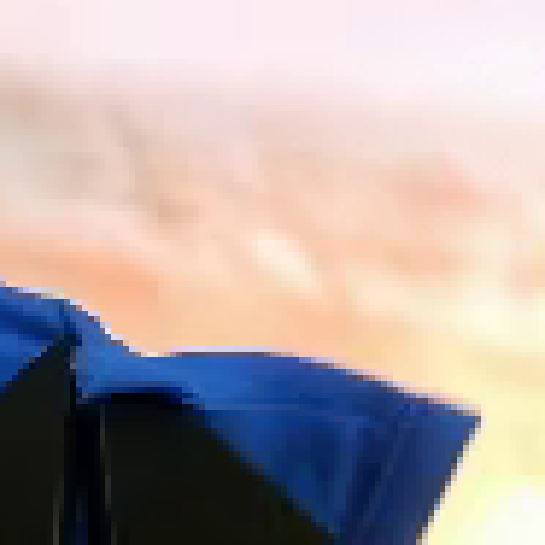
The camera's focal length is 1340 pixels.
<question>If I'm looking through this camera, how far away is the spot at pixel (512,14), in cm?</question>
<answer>around 79 cm</answer>
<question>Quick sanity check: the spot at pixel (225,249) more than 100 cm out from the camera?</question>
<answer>no</answer>
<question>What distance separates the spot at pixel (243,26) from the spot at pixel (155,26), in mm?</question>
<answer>around 56 mm</answer>
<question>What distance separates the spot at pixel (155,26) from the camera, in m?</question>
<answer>around 0.83 m</answer>
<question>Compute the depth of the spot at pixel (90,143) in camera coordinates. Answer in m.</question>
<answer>around 0.78 m</answer>
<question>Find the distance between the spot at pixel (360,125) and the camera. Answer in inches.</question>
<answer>around 30 in</answer>
